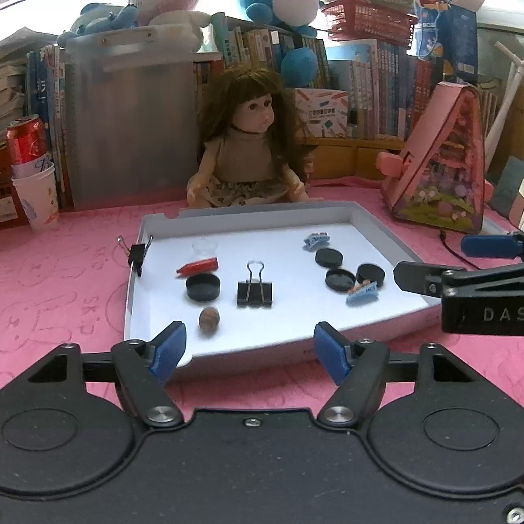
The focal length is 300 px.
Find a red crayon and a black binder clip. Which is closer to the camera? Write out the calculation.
Red crayon: at (198, 267), depth ≈ 31.4 cm
Black binder clip: at (254, 290), depth ≈ 28.5 cm
Depths: 28.5 < 31.4
Answer: black binder clip
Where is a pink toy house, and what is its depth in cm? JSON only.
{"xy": [445, 161], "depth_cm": 39.7}
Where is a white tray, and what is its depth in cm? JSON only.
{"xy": [382, 229], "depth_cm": 36.8}
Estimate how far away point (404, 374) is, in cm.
8.5
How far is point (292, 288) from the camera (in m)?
0.309
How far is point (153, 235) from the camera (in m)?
0.375
